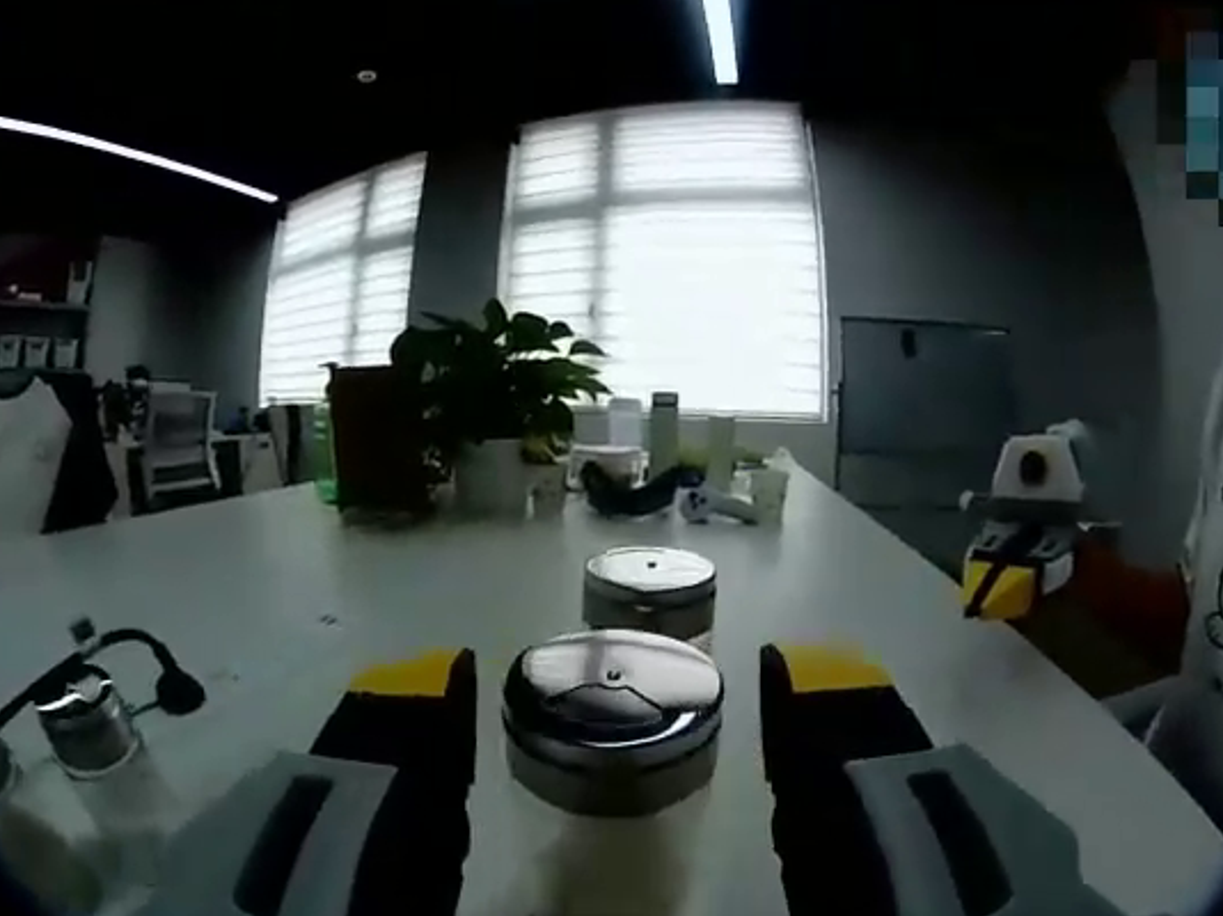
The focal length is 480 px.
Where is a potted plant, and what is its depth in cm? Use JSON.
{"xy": [498, 381], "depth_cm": 79.0}
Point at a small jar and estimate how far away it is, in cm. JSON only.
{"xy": [656, 591], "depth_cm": 16.9}
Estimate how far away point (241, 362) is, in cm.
315.5
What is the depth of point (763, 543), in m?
0.655
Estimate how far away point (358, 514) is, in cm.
72.0
